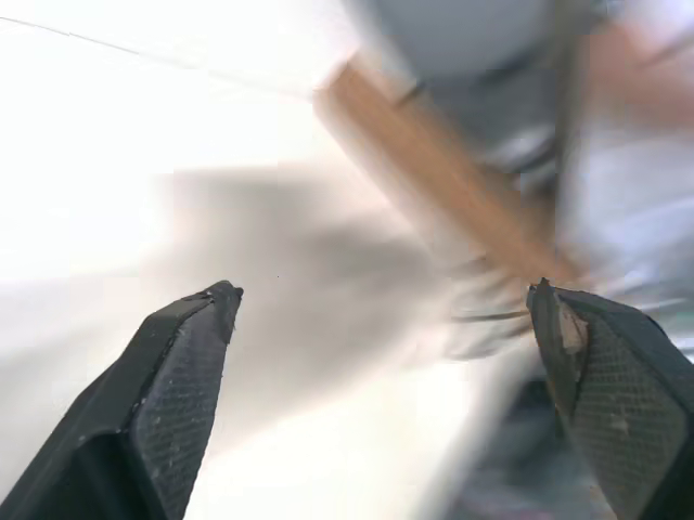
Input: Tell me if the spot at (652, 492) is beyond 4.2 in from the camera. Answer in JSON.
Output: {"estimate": false}
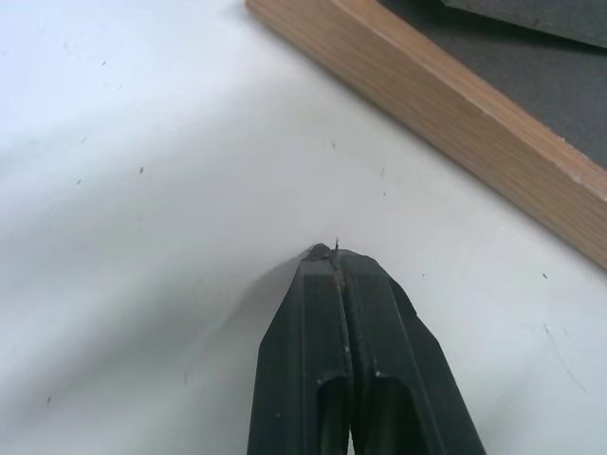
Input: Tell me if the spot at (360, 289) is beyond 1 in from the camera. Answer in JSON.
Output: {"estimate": true}
